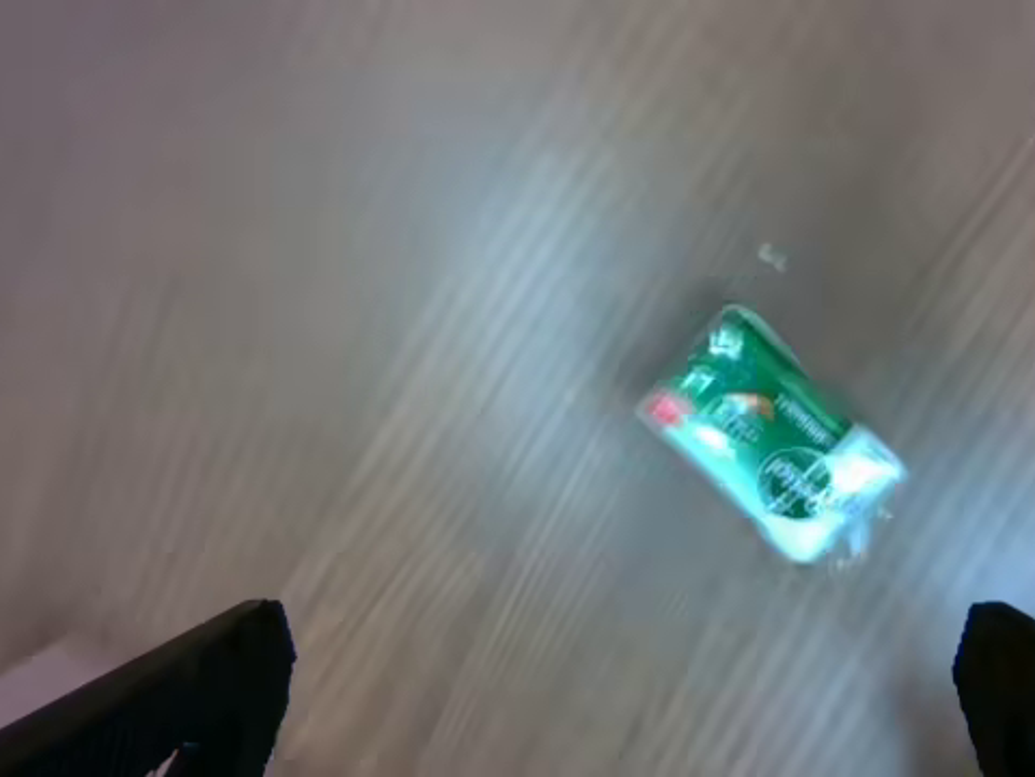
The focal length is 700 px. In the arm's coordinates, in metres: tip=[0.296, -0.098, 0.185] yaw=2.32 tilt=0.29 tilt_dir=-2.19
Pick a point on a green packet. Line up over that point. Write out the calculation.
Green packet: at (798, 462)
Spot straight below the gripper: (643, 412)
Error right in the image ≈ 0.057 m
Error up in the image ≈ -0.016 m
Image right, in the arm's axes = (cos(yaw), sin(yaw)) = (cos(2.32), sin(2.32)) = (-0.681, 0.732)
Image up, in the arm's axes = (-sin(yaw), cos(yaw)) = (-0.732, -0.681)
Move = error right × image right + error up × image up = 0.057 × (-0.681, 0.732) + (-0.016) × (-0.732, -0.681) = (-0.027, 0.053) m
Target = tip + move = (0.296, -0.098) + (-0.027, 0.053) = (0.269, -0.045) m
Length of the move = √((-0.027)² + 0.053²) = 0.059 m
Lined up to begin with (within 0.02 m)? 0.059 ≥ 0.02, so no
